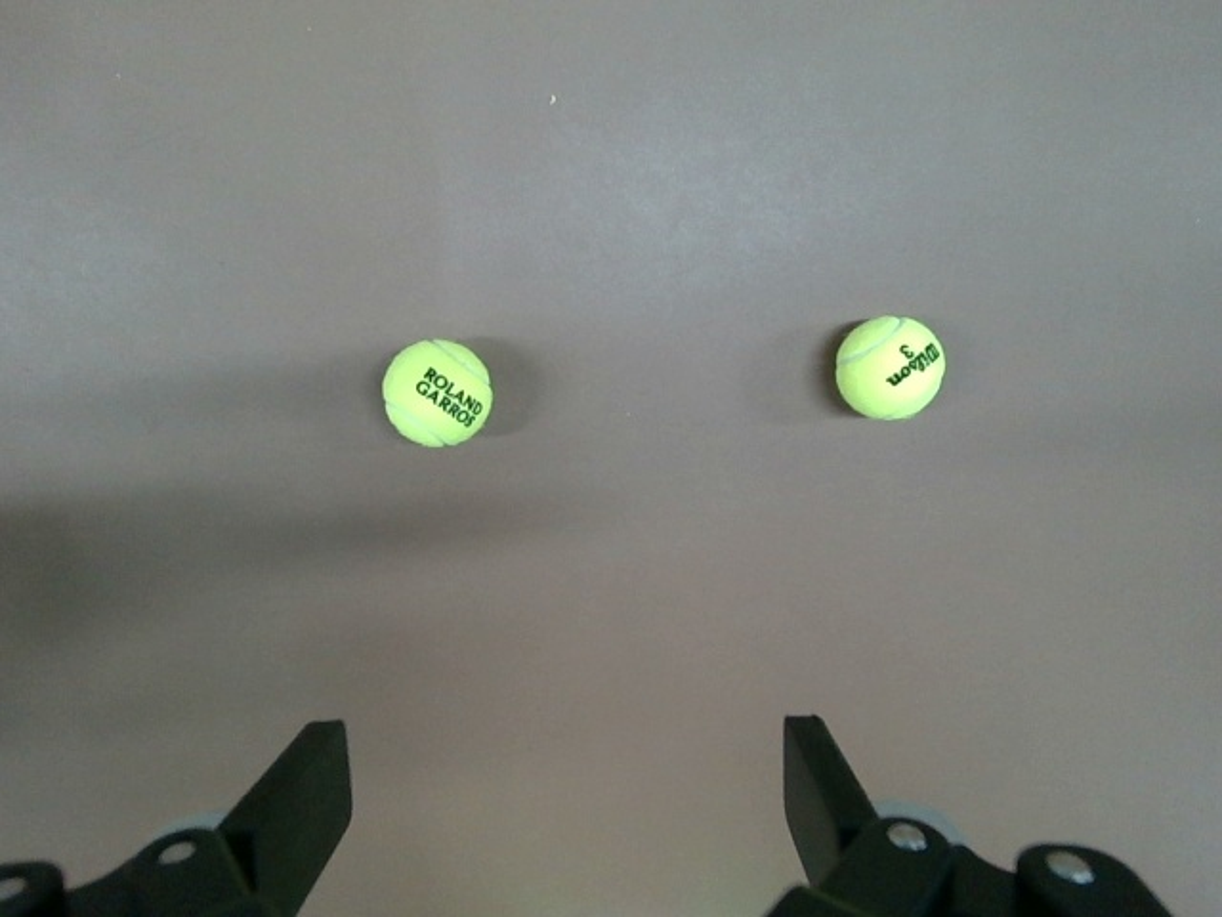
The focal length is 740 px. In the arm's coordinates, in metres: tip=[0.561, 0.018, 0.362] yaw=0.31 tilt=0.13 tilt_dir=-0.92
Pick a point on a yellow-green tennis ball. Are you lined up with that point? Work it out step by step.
Yellow-green tennis ball: pixel (434, 386)
Going straight down, the gripper lands at: (572, 426)
Offset right in the image ~ -0.082 m
Offset up in the image ~ 0.038 m
Image right, in the arm's axes = (cos(yaw), sin(yaw)) = (cos(0.31), sin(0.31)) = (0.952, 0.305)
Image up, in the arm's axes = (-sin(yaw), cos(yaw)) = (-0.305, 0.952)
Move = offset right * image right + offset up * image up = -0.082 * (0.952, 0.305) + 0.038 * (-0.305, 0.952) = (-0.090, 0.011) m
New position = tip + move = (0.561, 0.018) + (-0.090, 0.011) = (0.471, 0.029) m
Distance to move = sqrt((-0.090)**2 + 0.011**2) = 0.091 m
Lined up (within 0.02 m)? 0.091 >= 0.02, so no
